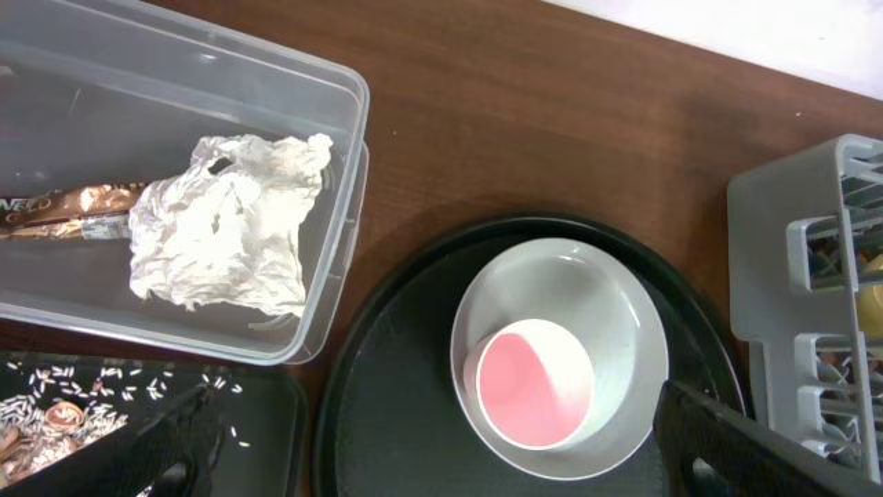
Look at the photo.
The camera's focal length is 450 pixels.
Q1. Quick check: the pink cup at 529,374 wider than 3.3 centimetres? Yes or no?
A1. yes

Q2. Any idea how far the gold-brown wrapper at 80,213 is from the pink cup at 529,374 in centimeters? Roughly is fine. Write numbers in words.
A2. thirty-one centimetres

